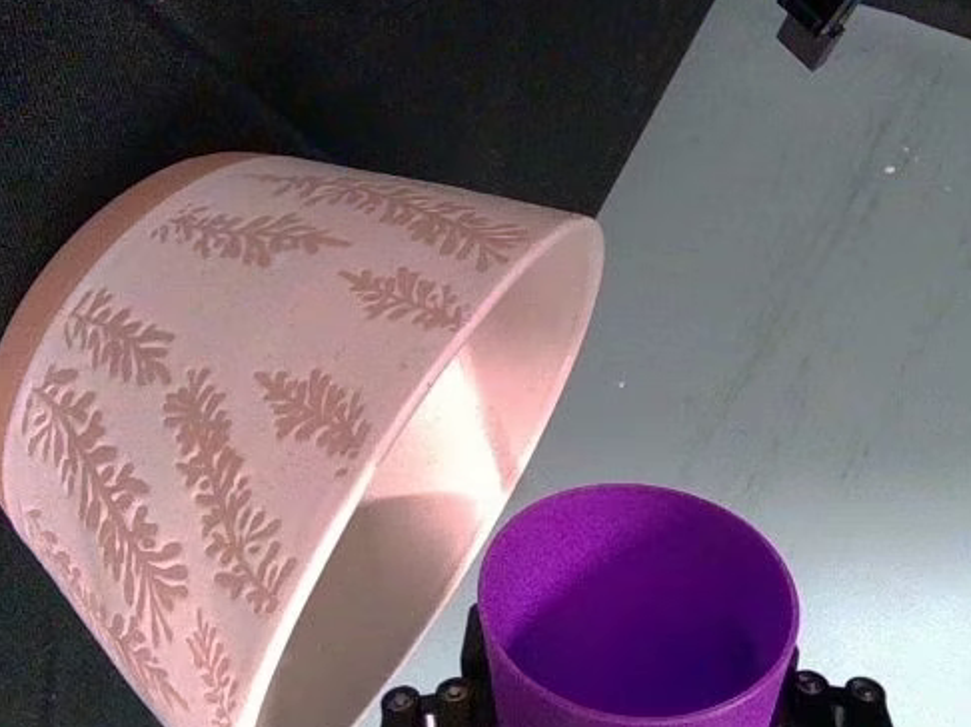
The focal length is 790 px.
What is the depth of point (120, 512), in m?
0.120
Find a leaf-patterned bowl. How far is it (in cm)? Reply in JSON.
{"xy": [230, 380], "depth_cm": 11.7}
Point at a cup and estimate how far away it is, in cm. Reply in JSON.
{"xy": [634, 604], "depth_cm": 16.1}
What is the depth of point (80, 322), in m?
0.130
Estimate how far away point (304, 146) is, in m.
0.189
